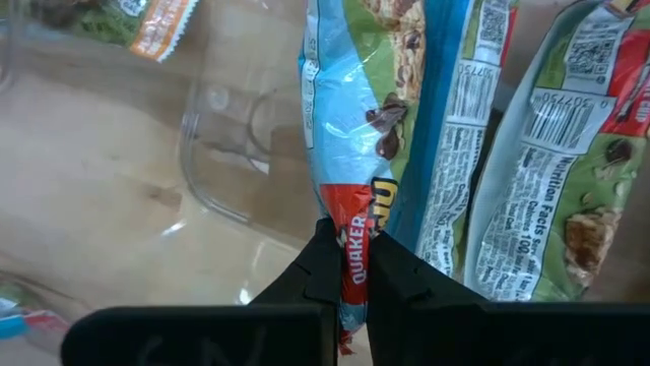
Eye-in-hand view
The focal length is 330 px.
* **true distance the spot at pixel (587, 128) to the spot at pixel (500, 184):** 3 cm
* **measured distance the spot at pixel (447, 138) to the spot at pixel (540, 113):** 4 cm
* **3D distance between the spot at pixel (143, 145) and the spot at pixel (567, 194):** 18 cm
